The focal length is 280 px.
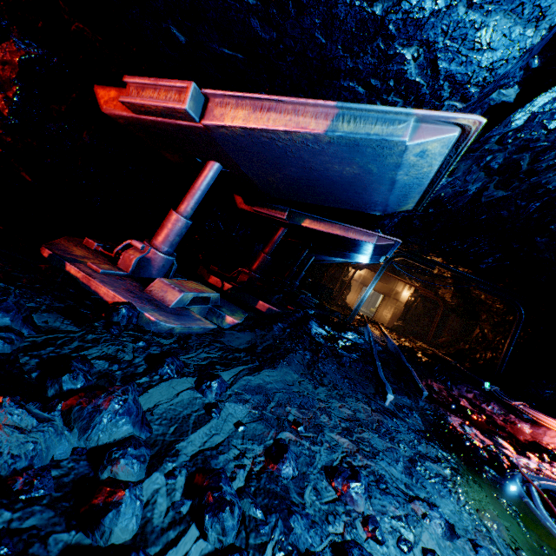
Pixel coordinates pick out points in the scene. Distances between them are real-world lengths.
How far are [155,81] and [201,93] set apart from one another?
1.18 feet

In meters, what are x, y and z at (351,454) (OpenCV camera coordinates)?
(0.51, 1.24, 1.95)

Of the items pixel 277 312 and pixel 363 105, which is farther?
pixel 277 312

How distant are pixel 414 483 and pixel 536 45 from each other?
9.20 feet

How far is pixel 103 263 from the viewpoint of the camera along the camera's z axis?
2.90 meters

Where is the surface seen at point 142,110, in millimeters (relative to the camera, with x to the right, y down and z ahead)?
(-1117, -1383, 2299)

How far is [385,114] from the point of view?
179cm

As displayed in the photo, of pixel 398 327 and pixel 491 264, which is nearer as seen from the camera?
pixel 491 264

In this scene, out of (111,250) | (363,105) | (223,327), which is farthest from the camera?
(111,250)

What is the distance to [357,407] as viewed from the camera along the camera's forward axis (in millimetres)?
2854

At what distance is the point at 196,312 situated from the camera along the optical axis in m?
3.06

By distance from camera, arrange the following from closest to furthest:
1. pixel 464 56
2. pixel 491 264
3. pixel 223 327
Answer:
pixel 464 56
pixel 223 327
pixel 491 264

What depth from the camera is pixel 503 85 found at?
1736 millimetres

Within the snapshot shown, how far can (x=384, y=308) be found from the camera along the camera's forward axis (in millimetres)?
22750

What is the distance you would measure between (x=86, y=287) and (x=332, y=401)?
247 centimetres

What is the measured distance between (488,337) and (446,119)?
15.3 metres

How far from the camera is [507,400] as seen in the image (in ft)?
21.2

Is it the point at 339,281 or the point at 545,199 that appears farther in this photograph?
the point at 339,281

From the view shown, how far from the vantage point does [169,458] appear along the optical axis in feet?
4.04

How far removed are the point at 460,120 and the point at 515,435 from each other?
5890 millimetres

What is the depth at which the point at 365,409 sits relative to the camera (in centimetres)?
291

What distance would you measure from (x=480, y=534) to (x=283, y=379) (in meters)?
1.68

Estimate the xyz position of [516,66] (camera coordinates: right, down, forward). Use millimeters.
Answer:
(1365, -1211, 1591)
